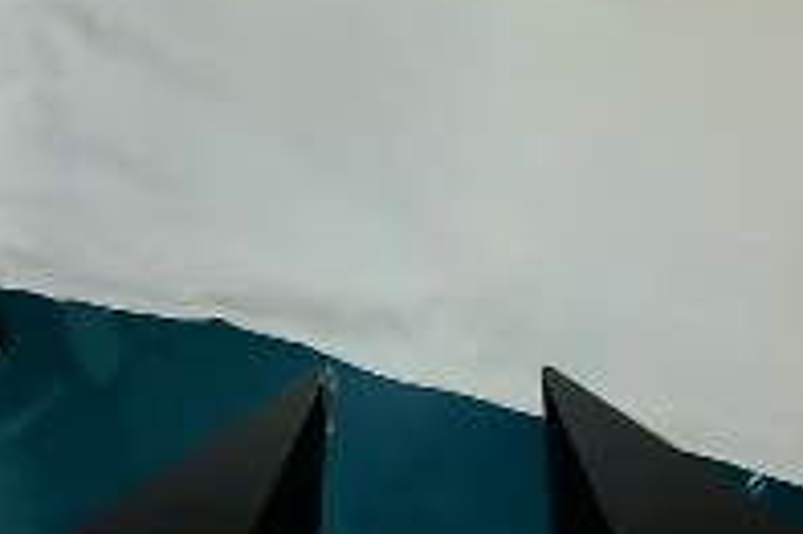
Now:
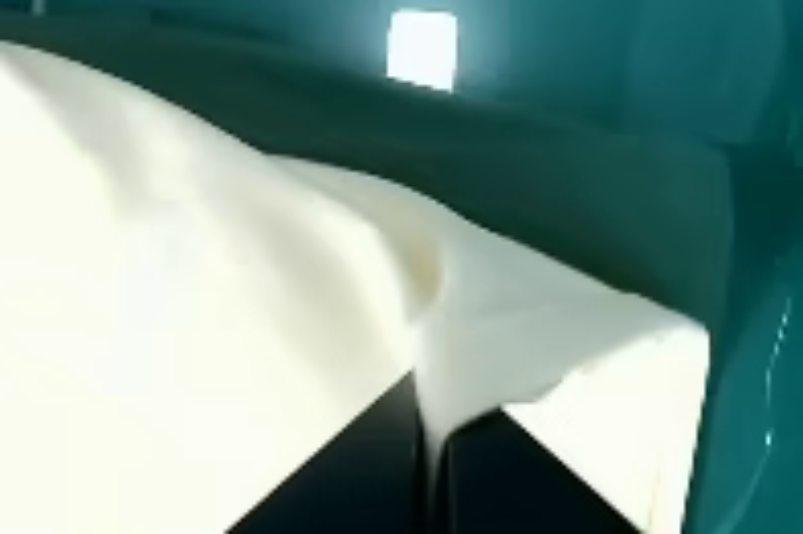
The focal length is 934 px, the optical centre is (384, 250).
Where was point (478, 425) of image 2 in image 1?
on the gripper
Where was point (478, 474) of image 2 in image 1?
on the gripper
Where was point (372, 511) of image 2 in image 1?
on the gripper
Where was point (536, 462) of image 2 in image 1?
on the gripper
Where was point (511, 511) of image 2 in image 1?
on the gripper
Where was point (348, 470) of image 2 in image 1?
on the gripper
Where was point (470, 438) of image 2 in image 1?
on the gripper
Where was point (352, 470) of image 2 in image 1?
on the gripper
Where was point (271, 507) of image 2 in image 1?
on the gripper
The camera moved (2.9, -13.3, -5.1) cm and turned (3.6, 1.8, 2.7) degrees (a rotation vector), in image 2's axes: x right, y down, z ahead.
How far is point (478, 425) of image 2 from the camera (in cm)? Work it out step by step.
In image 1: it moves with the camera, so can't triangulate
Depth by eye ≈ 13.7 cm
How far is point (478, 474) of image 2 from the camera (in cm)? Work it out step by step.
In image 1: it moves with the camera, so can't triangulate
Depth by eye ≈ 12.3 cm
